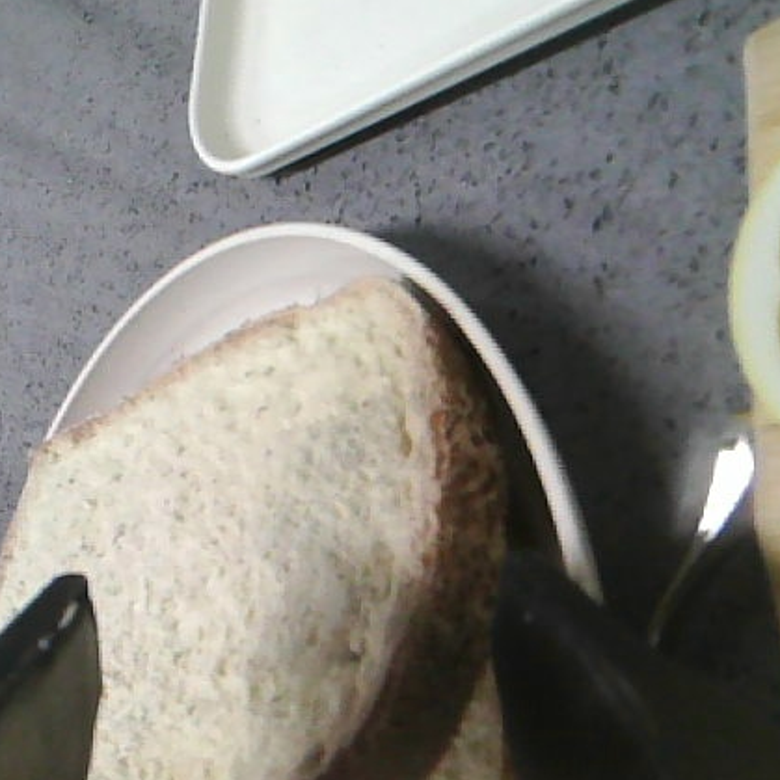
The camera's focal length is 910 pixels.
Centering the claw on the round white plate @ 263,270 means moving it 0.9cm left and 1.9cm up.
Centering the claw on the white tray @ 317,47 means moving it 0.5cm right and 6.8cm up.
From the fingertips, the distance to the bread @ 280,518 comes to 4.2cm.
